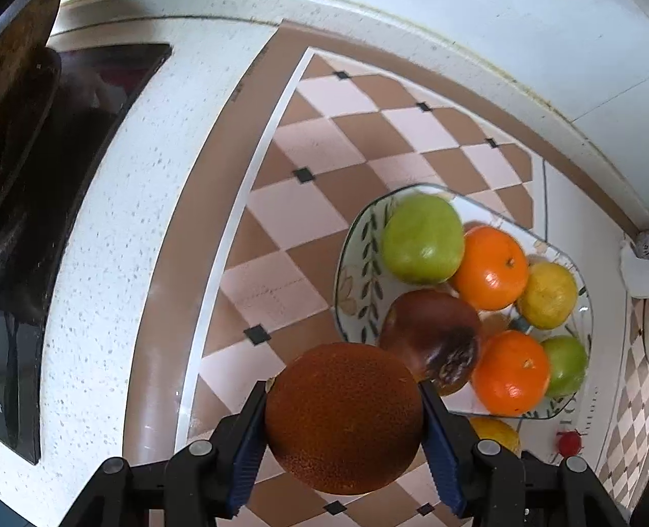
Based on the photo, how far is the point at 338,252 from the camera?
219mm

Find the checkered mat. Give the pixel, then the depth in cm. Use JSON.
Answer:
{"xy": [289, 199], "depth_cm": 22.0}

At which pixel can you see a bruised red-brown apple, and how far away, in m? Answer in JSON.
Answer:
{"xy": [429, 329], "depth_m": 0.152}

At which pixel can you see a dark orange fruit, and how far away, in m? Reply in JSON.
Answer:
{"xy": [344, 418], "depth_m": 0.079}

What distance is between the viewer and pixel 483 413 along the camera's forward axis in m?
0.189

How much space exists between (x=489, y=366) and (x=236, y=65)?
1.052 ft

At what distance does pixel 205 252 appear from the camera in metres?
0.201

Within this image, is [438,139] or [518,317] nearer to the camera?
[518,317]

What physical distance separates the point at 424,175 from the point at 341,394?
21.4cm

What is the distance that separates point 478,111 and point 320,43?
0.178m

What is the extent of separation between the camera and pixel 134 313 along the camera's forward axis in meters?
0.184

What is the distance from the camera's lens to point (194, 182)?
0.686 ft

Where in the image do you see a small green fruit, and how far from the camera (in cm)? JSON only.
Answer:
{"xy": [565, 364], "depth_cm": 18.1}

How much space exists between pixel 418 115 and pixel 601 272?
306mm

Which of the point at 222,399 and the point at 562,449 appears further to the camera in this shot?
the point at 562,449

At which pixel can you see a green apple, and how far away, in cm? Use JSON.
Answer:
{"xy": [423, 238], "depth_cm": 17.3}

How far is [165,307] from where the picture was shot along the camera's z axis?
18.9 cm

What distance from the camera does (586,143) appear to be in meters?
0.268

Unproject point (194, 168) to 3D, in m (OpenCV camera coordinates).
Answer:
(-0.096, -0.072, 0.211)

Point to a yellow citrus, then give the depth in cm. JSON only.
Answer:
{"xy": [547, 296], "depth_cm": 19.0}

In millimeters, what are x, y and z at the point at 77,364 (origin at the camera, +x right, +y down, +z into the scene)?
(-183, 65, 167)

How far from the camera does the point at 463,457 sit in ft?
0.212

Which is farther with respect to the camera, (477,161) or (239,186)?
(477,161)
